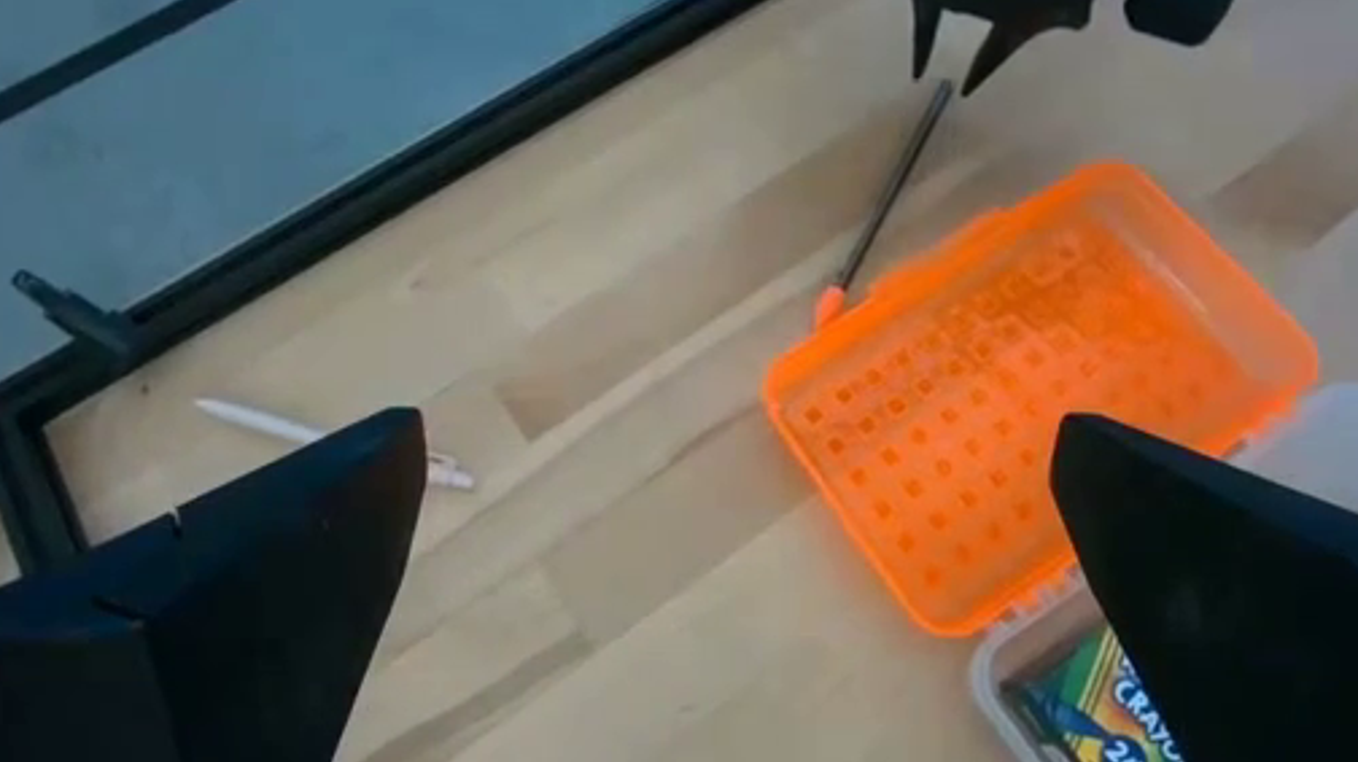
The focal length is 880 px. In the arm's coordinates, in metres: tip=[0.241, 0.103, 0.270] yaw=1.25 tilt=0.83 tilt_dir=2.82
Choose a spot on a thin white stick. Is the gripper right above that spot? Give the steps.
Thin white stick: at (233, 413)
Spot straight below the gripper: (680, 676)
Offset right in the picture ≈ -0.211 m
Offset up in the picture ≈ 0.114 m
Picture right, in the arm's axes = (cos(yaw), sin(yaw)) = (cos(1.25), sin(1.25)) = (0.315, 0.949)
Picture up, in the arm's axes = (-sin(yaw), cos(yaw)) = (-0.949, 0.315)
Move = offset right × picture right + offset up × picture up = -0.211 × (0.315, 0.949) + 0.114 × (-0.949, 0.315) = (-0.175, -0.164) m
New position = tip + move = (0.241, 0.103) + (-0.175, -0.164) = (0.066, -0.061) m
Length of the move = √((-0.175)² + (-0.164)²) = 0.240 m
Lined up (within 0.02 m)? 0.240 ≥ 0.02, so no
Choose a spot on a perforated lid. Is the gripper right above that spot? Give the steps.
Perforated lid: at (1084, 308)
Spot straight below the gripper: (680, 676)
Offset right in the picture ≈ 0.195 m
Offset up in the picture ≈ 0.162 m
Picture right, in the arm's axes = (cos(yaw), sin(yaw)) = (cos(1.25), sin(1.25)) = (0.315, 0.949)
Picture up, in the arm's axes = (-sin(yaw), cos(yaw)) = (-0.949, 0.315)
Move = offset right × picture right + offset up × picture up = 0.195 × (0.315, 0.949) + 0.162 × (-0.949, 0.315) = (-0.092, 0.236) m
New position = tip + move = (0.241, 0.103) + (-0.092, 0.236) = (0.149, 0.339) m
Length of the move = √((-0.092)² + 0.236²) = 0.253 m
Lined up (within 0.02 m)? 0.253 ≥ 0.02, so no
